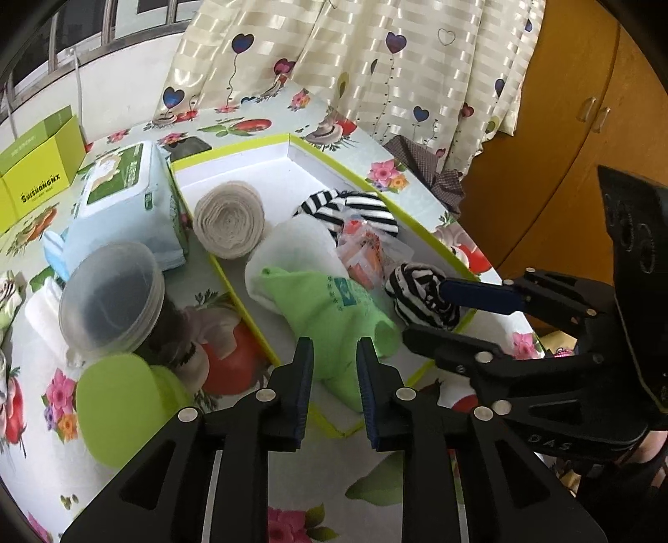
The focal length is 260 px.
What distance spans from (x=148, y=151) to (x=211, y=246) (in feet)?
0.429

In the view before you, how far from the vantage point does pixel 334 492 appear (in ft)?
0.354

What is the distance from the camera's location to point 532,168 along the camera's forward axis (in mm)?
590

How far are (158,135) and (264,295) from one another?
0.425 m

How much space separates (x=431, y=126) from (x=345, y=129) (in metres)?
0.472

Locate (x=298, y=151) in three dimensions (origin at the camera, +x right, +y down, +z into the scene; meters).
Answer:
(-0.041, -0.156, 0.282)

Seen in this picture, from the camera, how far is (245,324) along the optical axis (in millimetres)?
162

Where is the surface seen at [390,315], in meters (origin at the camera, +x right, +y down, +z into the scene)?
(0.040, 0.024, 0.173)

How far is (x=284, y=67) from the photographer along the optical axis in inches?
15.48

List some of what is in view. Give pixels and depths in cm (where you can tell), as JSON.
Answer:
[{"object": "green cup", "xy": [117, 409]}, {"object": "wipes pack", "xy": [125, 196], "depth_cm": 13.0}, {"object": "lidded jar", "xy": [109, 297]}, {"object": "beige roll", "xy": [230, 222], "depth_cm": 14.0}, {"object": "white cloth", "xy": [297, 247], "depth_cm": 14.6}, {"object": "green cloth", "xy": [330, 305], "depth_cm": 13.7}]

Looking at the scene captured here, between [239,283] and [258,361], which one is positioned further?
[239,283]

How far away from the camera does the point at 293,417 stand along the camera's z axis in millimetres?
71

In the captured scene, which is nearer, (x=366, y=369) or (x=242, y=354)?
(x=366, y=369)

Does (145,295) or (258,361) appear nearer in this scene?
(145,295)

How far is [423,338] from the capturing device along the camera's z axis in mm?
127

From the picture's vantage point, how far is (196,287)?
0.560 feet

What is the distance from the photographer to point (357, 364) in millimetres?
108

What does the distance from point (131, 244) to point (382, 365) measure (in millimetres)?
143
